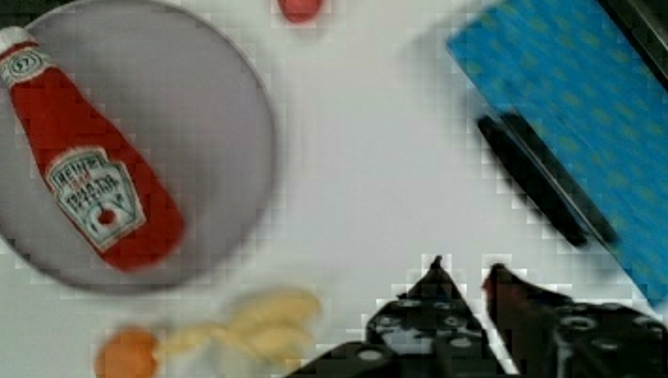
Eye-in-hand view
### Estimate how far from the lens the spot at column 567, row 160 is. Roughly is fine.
48 cm.

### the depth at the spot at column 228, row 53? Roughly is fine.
49 cm.

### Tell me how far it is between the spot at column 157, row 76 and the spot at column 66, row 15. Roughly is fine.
8 cm.

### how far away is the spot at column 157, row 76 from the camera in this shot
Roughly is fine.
49 cm.

